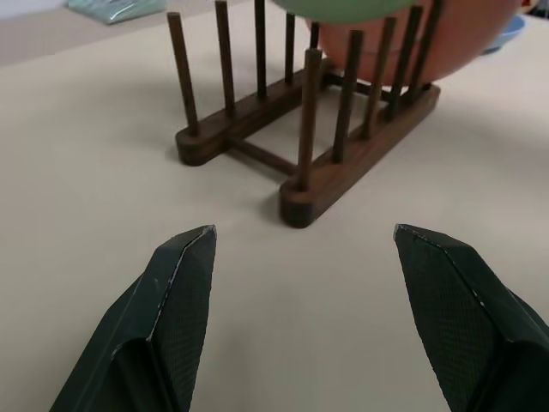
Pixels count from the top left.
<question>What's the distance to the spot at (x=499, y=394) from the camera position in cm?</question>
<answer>6.2 centimeters</answer>
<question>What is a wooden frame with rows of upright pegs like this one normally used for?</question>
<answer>It is normally used to hold dishes upright while they dry or are stored.</answer>
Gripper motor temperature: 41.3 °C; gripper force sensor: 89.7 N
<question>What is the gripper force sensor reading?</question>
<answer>The gripper force sensor reads 89.7 N.</answer>
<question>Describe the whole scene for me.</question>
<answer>A pale tabletop holds a dark wooden rack with upright pegs, and rounded green and reddish items rest in it. Two dark gripper fingers reach in from the bottom of the view. Some bluish things are partly visible near the top edge.</answer>
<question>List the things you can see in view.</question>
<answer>Wooden rack, green and reddish dishes, gripper fingers, blue items</answer>
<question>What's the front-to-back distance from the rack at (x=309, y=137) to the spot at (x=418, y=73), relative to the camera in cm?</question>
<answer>8.4 centimeters</answer>
